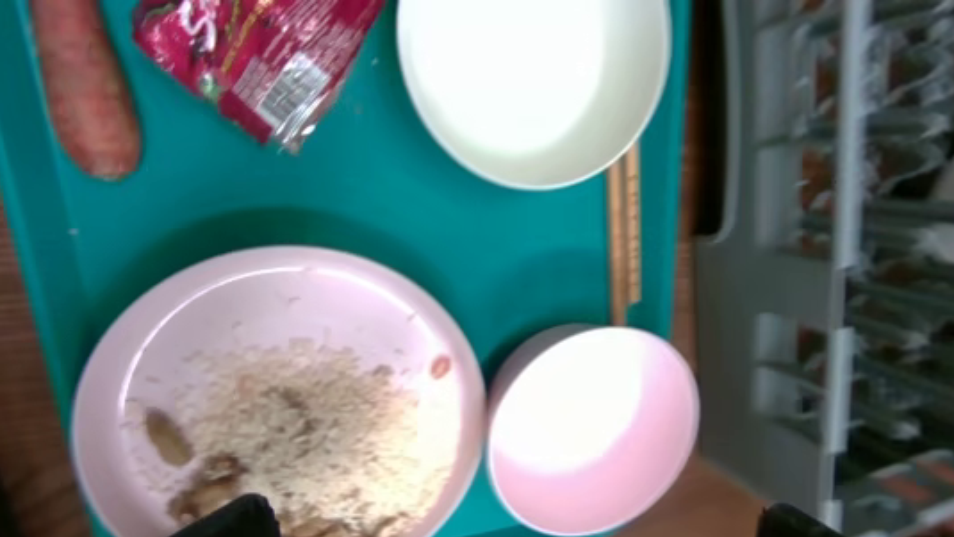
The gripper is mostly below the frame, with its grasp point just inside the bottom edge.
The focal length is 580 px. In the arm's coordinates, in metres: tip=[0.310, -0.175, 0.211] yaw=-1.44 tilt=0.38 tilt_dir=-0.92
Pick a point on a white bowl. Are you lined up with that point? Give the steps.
White bowl: pixel (535, 74)
Spot straight below the gripper: (380, 287)
Error right in the picture ≈ 0.073 m
Error up in the picture ≈ 0.097 m
Picture right, in the arm's axes = (cos(yaw), sin(yaw)) = (cos(-1.44), sin(-1.44)) = (0.130, -0.991)
Picture up, in the arm's axes = (-sin(yaw), cos(yaw)) = (0.991, 0.130)
Move = error right · picture right + error up · picture up = 0.073 · (0.130, -0.991) + 0.097 · (0.991, 0.130) = (0.106, -0.060) m
Goal = tip + move = (0.310, -0.175) + (0.106, -0.060) = (0.416, -0.235) m
Length of the move = √(0.106² + (-0.060)²) = 0.122 m
Lined up (within 0.02 m)? 0.122 ≥ 0.02, so no
